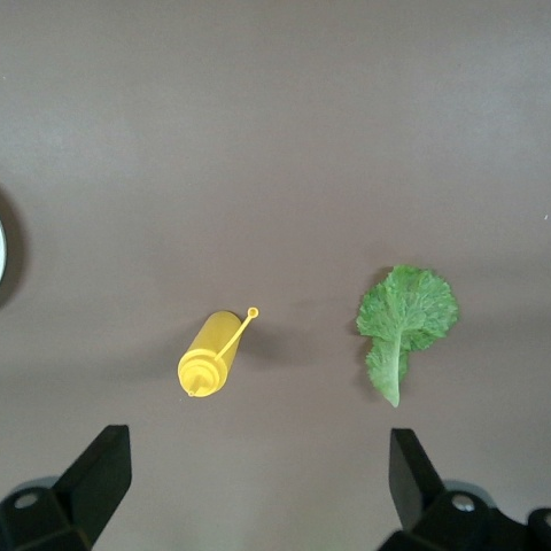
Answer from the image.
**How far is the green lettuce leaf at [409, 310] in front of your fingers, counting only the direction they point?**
14.7 in

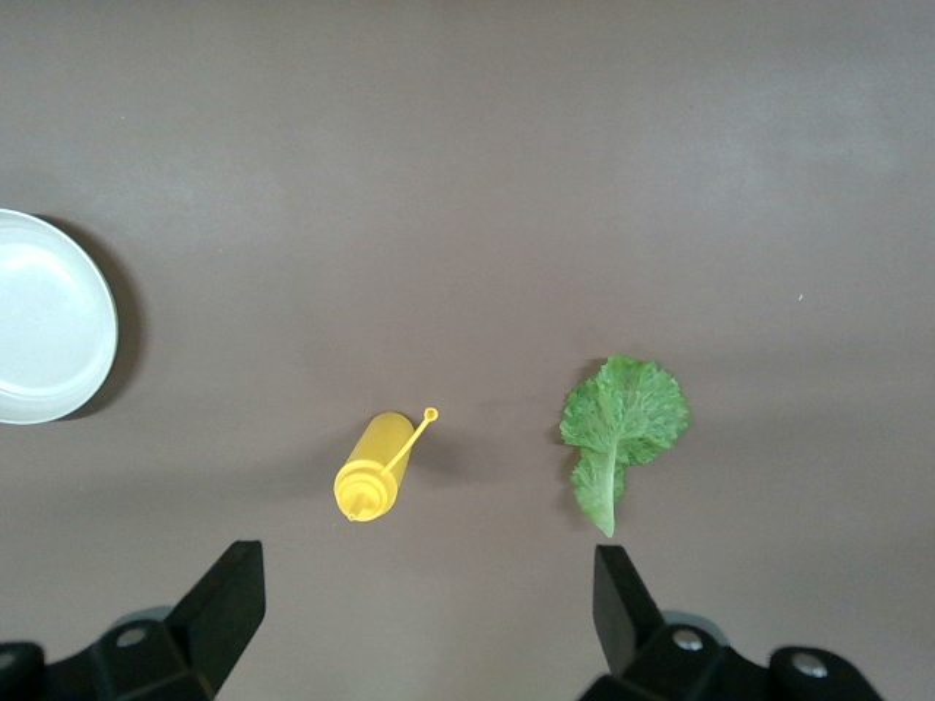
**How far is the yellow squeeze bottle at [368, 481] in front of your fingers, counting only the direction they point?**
9.7 in

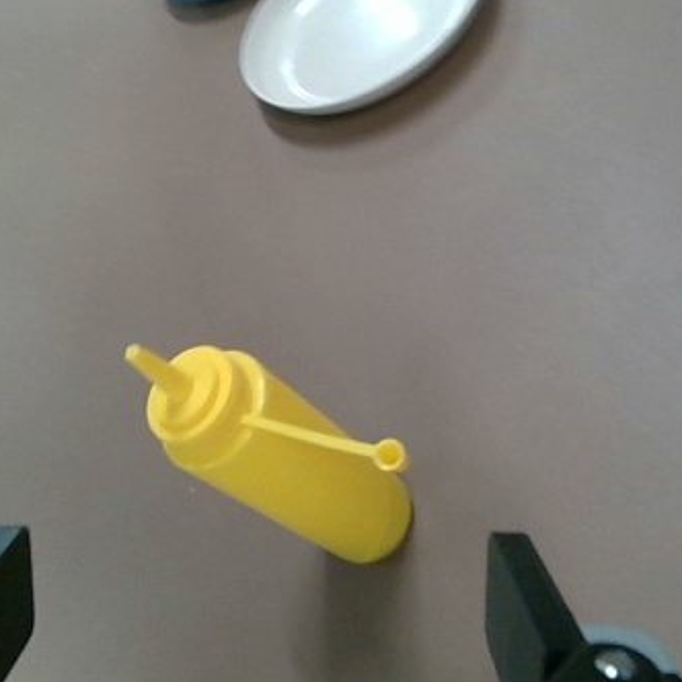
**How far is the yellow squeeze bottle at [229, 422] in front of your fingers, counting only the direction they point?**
4.5 in

